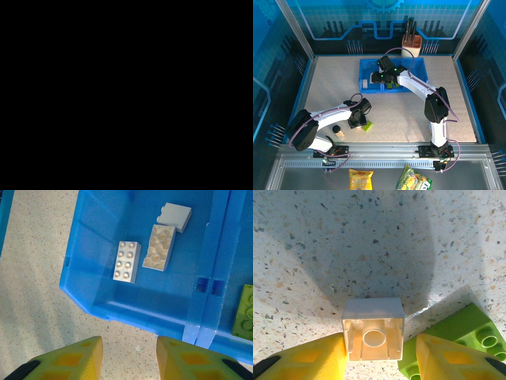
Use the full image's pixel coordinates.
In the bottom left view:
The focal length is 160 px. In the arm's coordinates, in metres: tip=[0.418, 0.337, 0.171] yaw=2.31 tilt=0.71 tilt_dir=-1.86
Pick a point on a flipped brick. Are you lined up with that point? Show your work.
Flipped brick: at (158, 253)
Spot straight below the gripper: (163, 326)
Error right in the image: about -0.007 m
Error up in the image: about 0.098 m
Image right, in the arm's axes = (cos(yaw), sin(yaw)) = (cos(2.31), sin(2.31)) = (-0.674, 0.739)
Image up, in the arm's axes = (-sin(yaw), cos(yaw)) = (-0.739, -0.674)
Move = error right * image right + error up * image up = -0.007 * (-0.674, 0.739) + 0.098 * (-0.739, -0.674) = (-0.068, -0.071) m
Goal = tip + move = (0.418, 0.337) + (-0.068, -0.071) = (0.350, 0.266) m
Distance to move = sqrt((-0.068)^2 + (-0.071)^2) = 0.098 m
Lined up (within 0.02 m)? 0.098 >= 0.02, so no
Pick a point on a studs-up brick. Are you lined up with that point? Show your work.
Studs-up brick: at (126, 262)
Spot straight below the gripper: (163, 326)
Error right in the image: about -0.059 m
Error up in the image: about 0.093 m
Image right, in the arm's axes = (cos(yaw), sin(yaw)) = (cos(2.31), sin(2.31)) = (-0.674, 0.739)
Image up, in the arm's axes = (-sin(yaw), cos(yaw)) = (-0.739, -0.674)
Move = error right * image right + error up * image up = -0.059 * (-0.674, 0.739) + 0.093 * (-0.739, -0.674) = (-0.029, -0.106) m
Goal = tip + move = (0.418, 0.337) + (-0.029, -0.106) = (0.389, 0.231) m
Distance to move = sqrt((-0.029)^2 + (-0.106)^2) = 0.110 m
Lined up (within 0.02 m)? 0.110 >= 0.02, so no
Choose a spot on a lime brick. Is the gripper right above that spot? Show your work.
Lime brick: at (245, 313)
Spot straight below the gripper: (163, 326)
Error right in the image: about 0.091 m
Error up in the image: about 0.013 m
Image right, in the arm's axes = (cos(yaw), sin(yaw)) = (cos(2.31), sin(2.31)) = (-0.674, 0.739)
Image up, in the arm's axes = (-sin(yaw), cos(yaw)) = (-0.739, -0.674)
Move = error right * image right + error up * image up = 0.091 * (-0.674, 0.739) + 0.013 * (-0.739, -0.674) = (-0.071, 0.058) m
Goal = tip + move = (0.418, 0.337) + (-0.071, 0.058) = (0.347, 0.395) m
Distance to move = sqrt((-0.071)^2 + 0.058^2) = 0.092 m
Lined up (within 0.02 m)? 0.092 >= 0.02, so no
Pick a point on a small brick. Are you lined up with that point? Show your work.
Small brick: at (174, 217)
Spot straight below the gripper: (163, 326)
Error right in the image: about 0.018 m
Error up in the image: about 0.152 m
Image right, in the arm's axes = (cos(yaw), sin(yaw)) = (cos(2.31), sin(2.31)) = (-0.674, 0.739)
Image up, in the arm's axes = (-sin(yaw), cos(yaw)) = (-0.739, -0.674)
Move = error right * image right + error up * image up = 0.018 * (-0.674, 0.739) + 0.152 * (-0.739, -0.674) = (-0.124, -0.089) m
Goal = tip + move = (0.418, 0.337) + (-0.124, -0.089) = (0.294, 0.248) m
Distance to move = sqrt((-0.124)^2 + (-0.089)^2) = 0.153 m
Lined up (within 0.02 m)? 0.153 >= 0.02, so no
